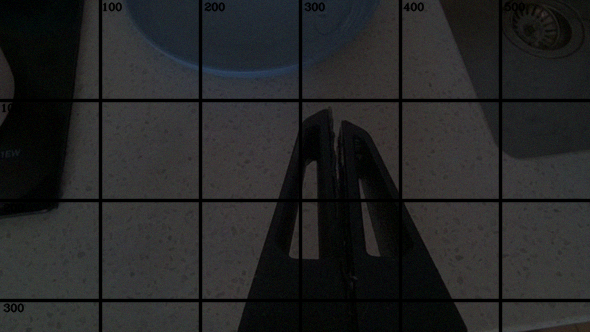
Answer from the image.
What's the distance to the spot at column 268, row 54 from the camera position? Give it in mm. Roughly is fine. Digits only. 331
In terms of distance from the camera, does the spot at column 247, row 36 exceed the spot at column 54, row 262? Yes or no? yes
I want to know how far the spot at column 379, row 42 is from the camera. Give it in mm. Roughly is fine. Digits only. 341
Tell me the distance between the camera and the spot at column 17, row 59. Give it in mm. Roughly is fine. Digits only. 340
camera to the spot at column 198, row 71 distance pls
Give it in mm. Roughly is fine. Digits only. 333
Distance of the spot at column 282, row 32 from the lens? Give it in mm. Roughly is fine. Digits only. 343
